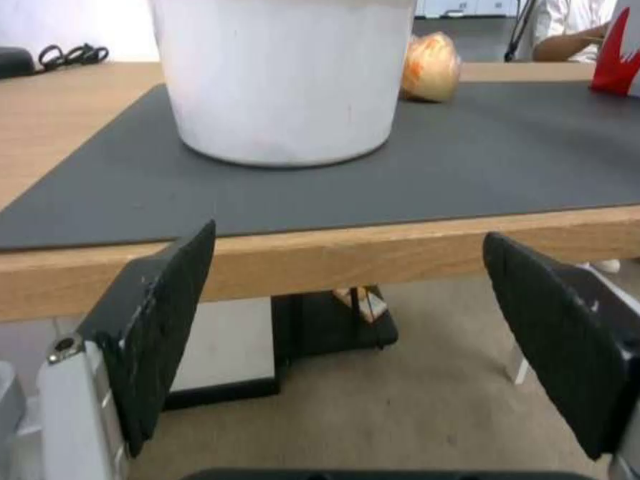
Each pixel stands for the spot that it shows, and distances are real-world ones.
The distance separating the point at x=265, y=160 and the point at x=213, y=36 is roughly 2.7 inches.
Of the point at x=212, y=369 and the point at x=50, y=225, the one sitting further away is the point at x=212, y=369.
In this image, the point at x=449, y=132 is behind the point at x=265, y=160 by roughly 3.6 inches.
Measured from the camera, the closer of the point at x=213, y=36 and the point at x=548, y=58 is the point at x=213, y=36.
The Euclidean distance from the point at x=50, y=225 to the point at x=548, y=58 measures 88.9 inches.
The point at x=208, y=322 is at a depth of 39.3 inches.
